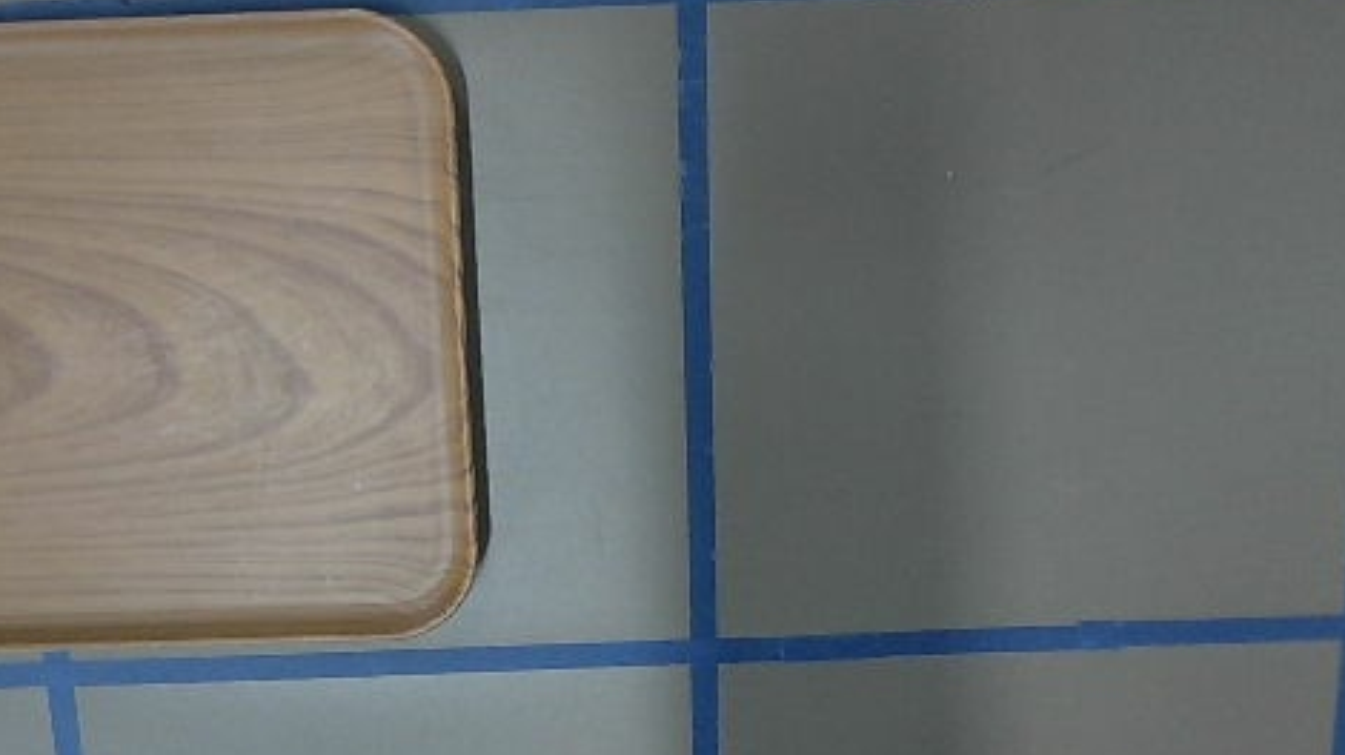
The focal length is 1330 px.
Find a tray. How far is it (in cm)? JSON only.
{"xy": [67, 318], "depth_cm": 47.1}
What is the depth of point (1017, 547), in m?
0.487
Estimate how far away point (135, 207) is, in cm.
46.2
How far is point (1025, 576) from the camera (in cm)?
48.9
